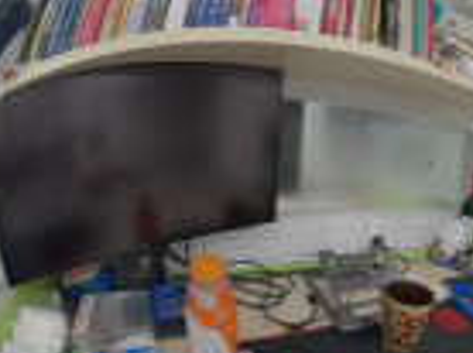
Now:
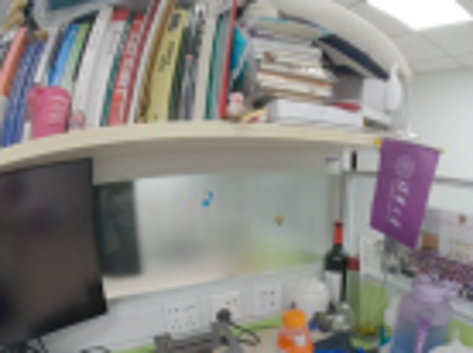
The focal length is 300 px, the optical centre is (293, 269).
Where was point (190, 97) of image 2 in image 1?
[395, 37]
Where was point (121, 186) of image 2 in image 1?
[294, 106]
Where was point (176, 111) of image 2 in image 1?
[382, 44]
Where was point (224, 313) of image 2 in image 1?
[378, 239]
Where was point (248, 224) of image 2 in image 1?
[405, 160]
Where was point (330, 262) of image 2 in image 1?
[467, 208]
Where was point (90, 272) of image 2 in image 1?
[268, 177]
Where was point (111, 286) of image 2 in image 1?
[280, 196]
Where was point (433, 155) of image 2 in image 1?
out of view
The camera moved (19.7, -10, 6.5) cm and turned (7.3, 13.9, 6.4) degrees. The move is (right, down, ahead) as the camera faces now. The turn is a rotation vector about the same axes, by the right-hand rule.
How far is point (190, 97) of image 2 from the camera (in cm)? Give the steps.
Same point in image 1: (395, 37)
Lens distortion: too large to triangulate
Depth by eye ≈ 40.1 cm
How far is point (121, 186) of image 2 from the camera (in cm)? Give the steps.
Same point in image 1: (294, 106)
Lens distortion: too large to triangulate
Depth by eye ≈ 54.5 cm
